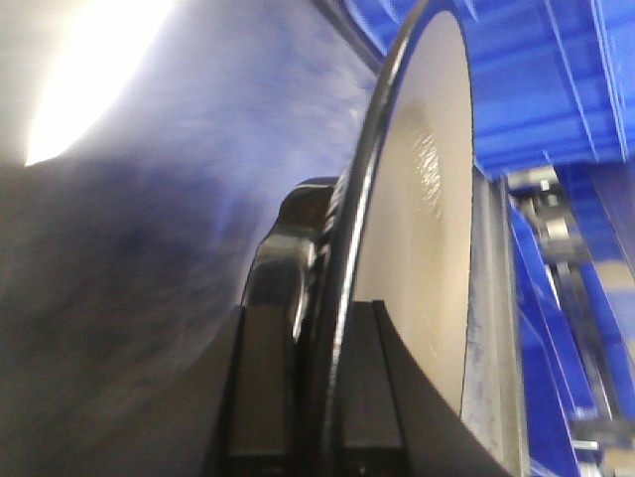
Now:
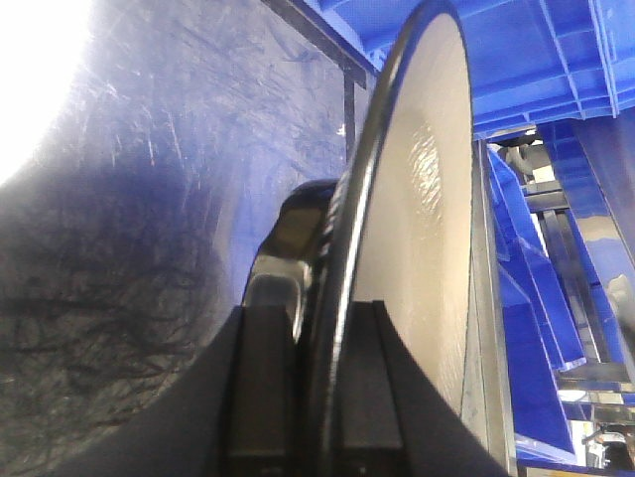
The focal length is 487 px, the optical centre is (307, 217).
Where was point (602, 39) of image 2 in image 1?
[612, 86]
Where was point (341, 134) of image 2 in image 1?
hidden
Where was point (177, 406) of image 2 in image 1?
on the gripper
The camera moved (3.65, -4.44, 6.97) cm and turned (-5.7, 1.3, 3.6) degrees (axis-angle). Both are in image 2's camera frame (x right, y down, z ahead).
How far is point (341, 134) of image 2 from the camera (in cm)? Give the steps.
Same point in image 1: hidden, so can't triangulate
Depth ≈ 39.7 cm
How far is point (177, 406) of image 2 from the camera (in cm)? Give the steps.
Same point in image 1: it moves with the camera, so can't triangulate
Depth ≈ 7.4 cm
